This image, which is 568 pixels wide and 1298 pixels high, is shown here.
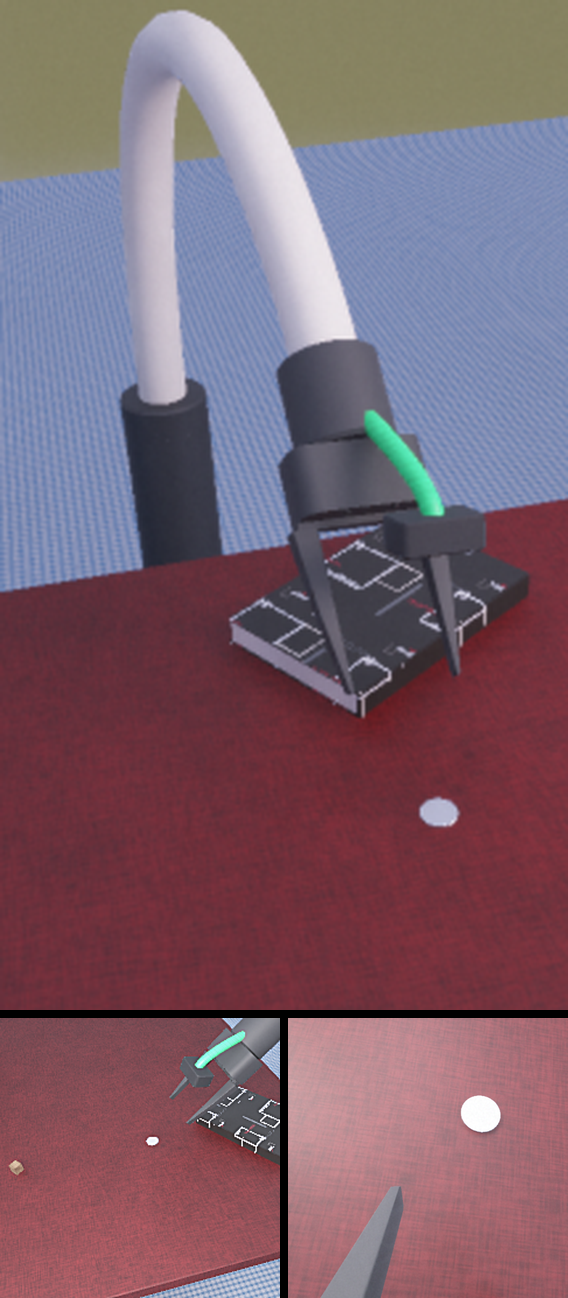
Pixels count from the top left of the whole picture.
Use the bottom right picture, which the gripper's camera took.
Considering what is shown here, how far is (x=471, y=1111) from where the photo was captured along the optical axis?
0.158 metres

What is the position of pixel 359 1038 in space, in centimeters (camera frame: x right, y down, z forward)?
(-4.2, -7.4, 17.4)

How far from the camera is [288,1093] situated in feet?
0.531

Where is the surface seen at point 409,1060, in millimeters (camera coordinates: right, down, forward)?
(-11, -60, 170)

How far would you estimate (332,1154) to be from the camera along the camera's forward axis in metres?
0.151

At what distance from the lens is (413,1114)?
159 mm

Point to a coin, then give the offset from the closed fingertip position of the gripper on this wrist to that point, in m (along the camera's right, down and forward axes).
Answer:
(480, 1114), offset (0.004, -0.038, 0.072)

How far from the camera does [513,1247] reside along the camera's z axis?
0.137 metres

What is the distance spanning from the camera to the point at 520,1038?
0.581 feet

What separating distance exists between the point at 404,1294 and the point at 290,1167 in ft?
0.284

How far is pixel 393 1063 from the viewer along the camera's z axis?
169 millimetres

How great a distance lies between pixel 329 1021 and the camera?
0.177 m
